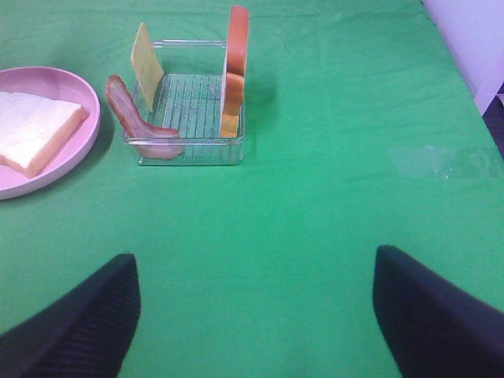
Query: If you scanned the image starting at its right edge, which would you reach last, the bread slice seen at (37, 124) or the bacon strip seen at (120, 98)?
Result: The bread slice
Query: If the image were rotated 90 degrees clockwise, would the bacon strip seen at (120, 98) be above or below the bread slice seen at (37, 124)?
Result: Below
